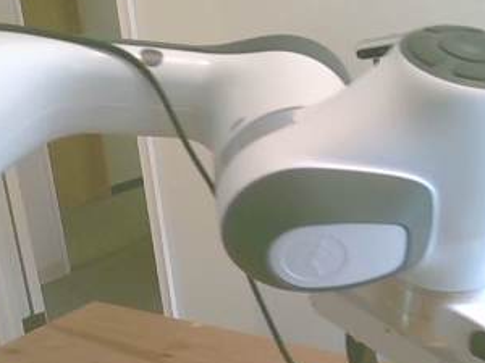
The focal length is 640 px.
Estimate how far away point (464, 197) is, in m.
0.329
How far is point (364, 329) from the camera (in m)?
0.496
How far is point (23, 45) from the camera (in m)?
0.364
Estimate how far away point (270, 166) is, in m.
0.333
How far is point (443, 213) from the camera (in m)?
0.338
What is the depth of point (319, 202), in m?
0.320
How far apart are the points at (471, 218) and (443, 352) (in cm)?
13.9
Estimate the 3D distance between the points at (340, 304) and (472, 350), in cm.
12.7
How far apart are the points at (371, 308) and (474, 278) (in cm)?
11.7
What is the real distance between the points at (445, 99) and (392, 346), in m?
0.232
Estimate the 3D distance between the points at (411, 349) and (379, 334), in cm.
2.8
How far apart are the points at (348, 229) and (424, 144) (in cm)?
5.5
